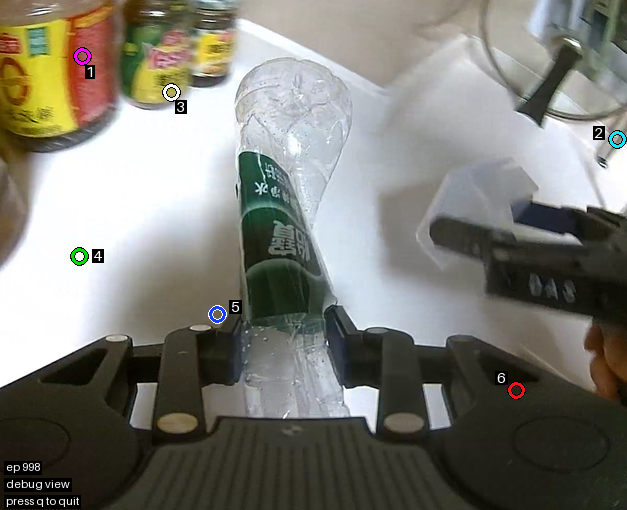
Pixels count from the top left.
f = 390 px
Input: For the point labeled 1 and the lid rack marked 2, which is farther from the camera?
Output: the lid rack marked 2
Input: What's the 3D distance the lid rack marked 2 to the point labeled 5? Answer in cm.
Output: 76.7 centimeters
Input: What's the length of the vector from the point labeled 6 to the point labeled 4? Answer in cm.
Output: 23.6 centimeters
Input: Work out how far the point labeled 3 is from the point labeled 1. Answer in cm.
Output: 10.2 centimeters
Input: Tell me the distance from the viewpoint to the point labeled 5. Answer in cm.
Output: 21.8 centimeters
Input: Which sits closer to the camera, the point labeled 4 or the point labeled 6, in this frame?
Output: the point labeled 6
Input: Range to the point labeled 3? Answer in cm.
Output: 30.2 centimeters
